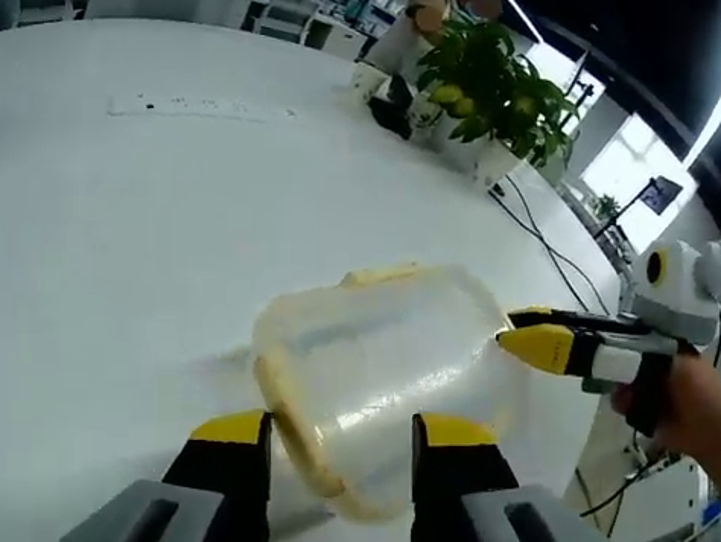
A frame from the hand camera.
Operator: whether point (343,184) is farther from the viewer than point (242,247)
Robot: Yes.
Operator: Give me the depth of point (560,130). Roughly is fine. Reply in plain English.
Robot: Its depth is about 20 inches.
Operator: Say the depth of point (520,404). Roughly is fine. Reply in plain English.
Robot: I'd say 11 inches.
